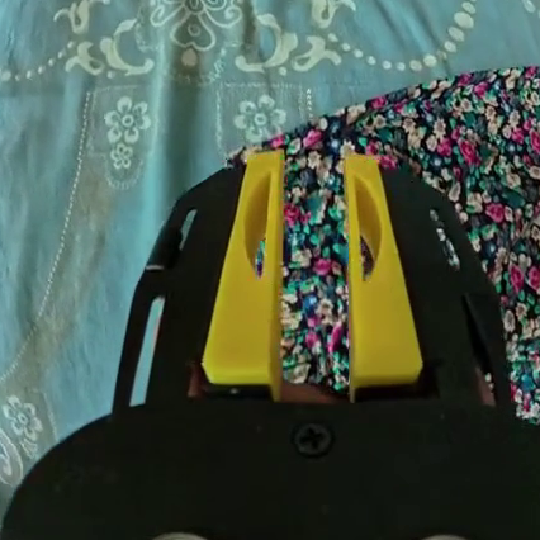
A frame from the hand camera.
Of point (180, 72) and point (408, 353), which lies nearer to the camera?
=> point (408, 353)
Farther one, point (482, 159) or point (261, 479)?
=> point (482, 159)
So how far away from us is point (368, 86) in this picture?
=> 0.264 m
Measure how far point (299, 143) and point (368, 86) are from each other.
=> 0.088 m
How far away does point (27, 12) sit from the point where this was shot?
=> 0.260 m
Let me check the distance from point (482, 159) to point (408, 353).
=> 0.266 m
